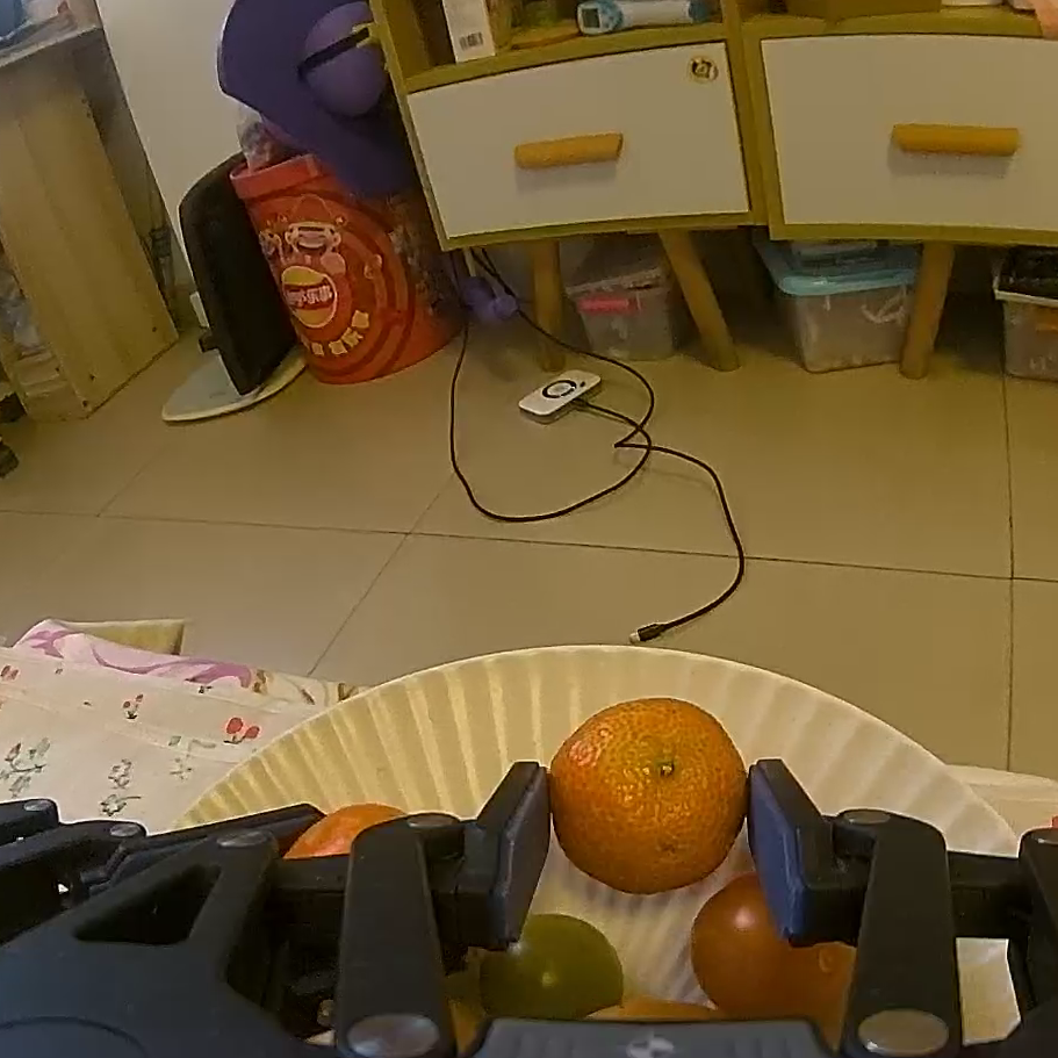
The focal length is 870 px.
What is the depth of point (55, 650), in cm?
31.1
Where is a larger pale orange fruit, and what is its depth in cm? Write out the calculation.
Location: (650, 776)
Edges: (637, 701), (661, 891)
Size in the image = √((661 − 637)² + (891 − 701)²) = 192 px
Physical size ≈ 3.2 cm
Depth = focal length × physical size ÷ size in the image = 870 × 3.2 ÷ 192 = 14.5 cm
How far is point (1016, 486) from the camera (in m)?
0.778
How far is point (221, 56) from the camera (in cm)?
79.5
